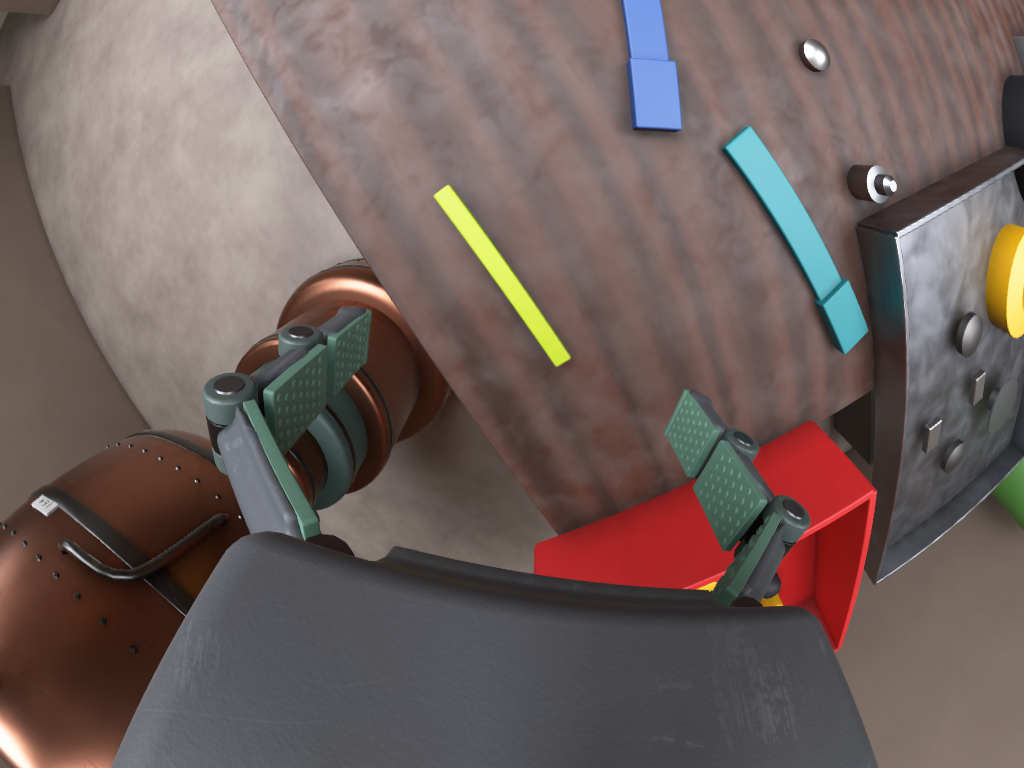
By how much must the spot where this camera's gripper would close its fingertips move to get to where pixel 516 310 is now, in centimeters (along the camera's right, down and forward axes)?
(-0.3, -5.7, 16.5)

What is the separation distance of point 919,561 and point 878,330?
3.933 ft

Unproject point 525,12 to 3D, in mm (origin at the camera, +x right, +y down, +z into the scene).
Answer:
(11, -294, 226)

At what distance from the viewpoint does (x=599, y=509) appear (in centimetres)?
44.0

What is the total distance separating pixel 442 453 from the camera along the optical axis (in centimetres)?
133.0

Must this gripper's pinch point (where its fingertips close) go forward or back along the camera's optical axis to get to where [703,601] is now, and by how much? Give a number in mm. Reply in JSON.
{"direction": "back", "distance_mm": 117}

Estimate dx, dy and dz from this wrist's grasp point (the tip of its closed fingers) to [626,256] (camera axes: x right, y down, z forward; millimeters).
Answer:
(88, -101, 146)

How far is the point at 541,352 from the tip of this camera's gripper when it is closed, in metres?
0.190

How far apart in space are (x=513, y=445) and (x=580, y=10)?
405mm

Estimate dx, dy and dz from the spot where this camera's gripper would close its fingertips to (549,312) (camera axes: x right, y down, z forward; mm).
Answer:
(25, -57, 171)

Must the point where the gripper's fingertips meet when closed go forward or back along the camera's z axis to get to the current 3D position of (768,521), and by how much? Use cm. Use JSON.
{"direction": "back", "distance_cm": 7.4}

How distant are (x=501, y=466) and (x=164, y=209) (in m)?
1.528

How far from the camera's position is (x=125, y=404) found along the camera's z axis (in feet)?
4.240

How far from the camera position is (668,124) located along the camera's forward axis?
0.821 ft

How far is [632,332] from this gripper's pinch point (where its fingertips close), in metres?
0.206

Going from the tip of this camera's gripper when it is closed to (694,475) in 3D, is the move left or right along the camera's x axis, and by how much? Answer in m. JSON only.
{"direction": "right", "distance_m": 0.067}

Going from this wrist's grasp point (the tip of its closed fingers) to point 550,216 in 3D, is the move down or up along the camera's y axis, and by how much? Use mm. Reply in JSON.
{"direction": "up", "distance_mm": 130}

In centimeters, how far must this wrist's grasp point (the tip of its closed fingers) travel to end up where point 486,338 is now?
19.0

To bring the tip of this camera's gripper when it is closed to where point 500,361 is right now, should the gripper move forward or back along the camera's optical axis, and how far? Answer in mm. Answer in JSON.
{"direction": "forward", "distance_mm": 194}

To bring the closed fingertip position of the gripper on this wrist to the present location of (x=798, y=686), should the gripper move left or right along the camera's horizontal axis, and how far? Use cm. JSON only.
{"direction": "right", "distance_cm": 3.2}
